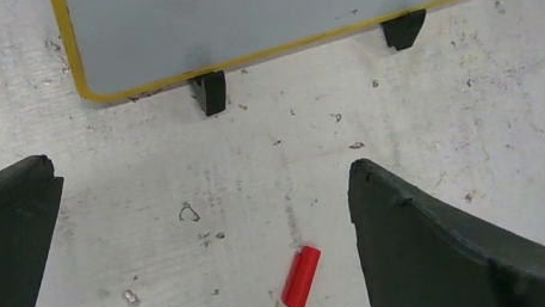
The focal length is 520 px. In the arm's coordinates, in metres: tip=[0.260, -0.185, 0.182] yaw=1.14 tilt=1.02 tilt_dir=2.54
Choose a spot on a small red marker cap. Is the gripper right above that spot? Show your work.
Small red marker cap: at (307, 257)
Where the gripper would land: (136, 165)
Offset right in the picture ≈ 0.109 m
Offset up in the picture ≈ -0.057 m
Picture right, in the arm's axes = (cos(yaw), sin(yaw)) = (cos(1.14), sin(1.14)) = (0.418, 0.909)
Picture up, in the arm's axes = (-sin(yaw), cos(yaw)) = (-0.909, 0.418)
Move = offset right × picture right + offset up × picture up = 0.109 × (0.418, 0.909) + (-0.057) × (-0.909, 0.418) = (0.097, 0.075) m
New position = tip + move = (0.260, -0.185) + (0.097, 0.075) = (0.357, -0.110) m
Distance to move = √(0.097² + 0.075²) = 0.123 m
Lined up (within 0.02 m)? 0.123 ≥ 0.02, so no
